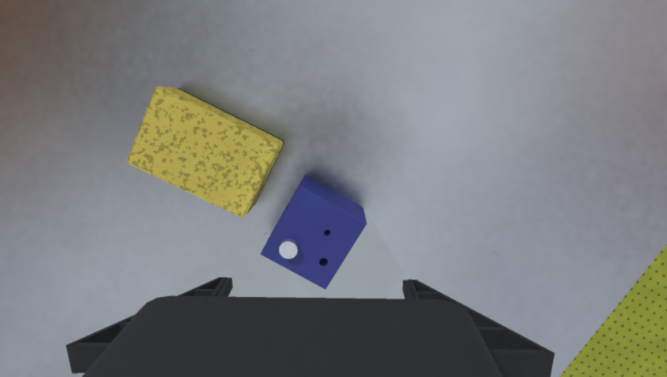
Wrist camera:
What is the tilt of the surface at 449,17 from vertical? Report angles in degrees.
90°
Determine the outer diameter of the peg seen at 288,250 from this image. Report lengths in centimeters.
1.4 cm
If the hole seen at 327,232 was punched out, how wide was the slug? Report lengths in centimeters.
0.5 cm
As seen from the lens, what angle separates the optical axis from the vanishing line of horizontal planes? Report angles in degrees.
78°
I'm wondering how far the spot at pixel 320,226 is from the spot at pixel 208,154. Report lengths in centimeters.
9.9 cm
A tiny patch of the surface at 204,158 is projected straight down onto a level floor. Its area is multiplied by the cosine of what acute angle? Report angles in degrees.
0°
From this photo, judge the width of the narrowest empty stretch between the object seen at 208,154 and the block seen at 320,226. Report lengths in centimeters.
2.4 cm
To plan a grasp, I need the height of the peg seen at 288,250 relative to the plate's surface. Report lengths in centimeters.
0.6 cm
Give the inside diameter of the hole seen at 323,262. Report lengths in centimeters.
0.7 cm
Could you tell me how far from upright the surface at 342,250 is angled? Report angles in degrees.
90°
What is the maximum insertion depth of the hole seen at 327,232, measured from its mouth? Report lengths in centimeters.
0.7 cm
